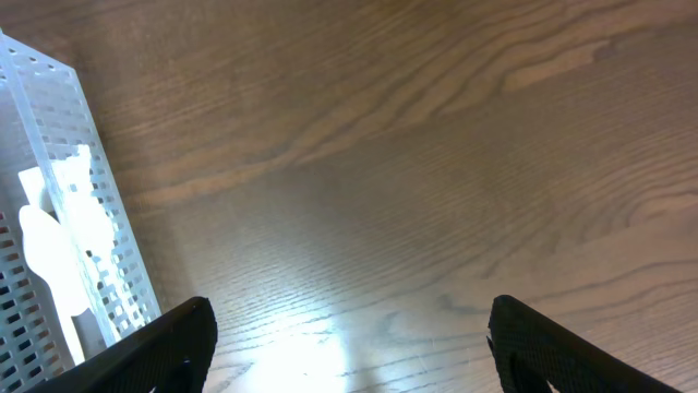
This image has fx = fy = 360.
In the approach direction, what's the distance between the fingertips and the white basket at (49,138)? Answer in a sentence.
The white basket at (49,138) lies ahead of the gripper tips, along the gripper axis, by 7.7 in.
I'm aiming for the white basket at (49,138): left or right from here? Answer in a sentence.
Aligning the TCP with the white basket at (49,138) requires a shift to the left.
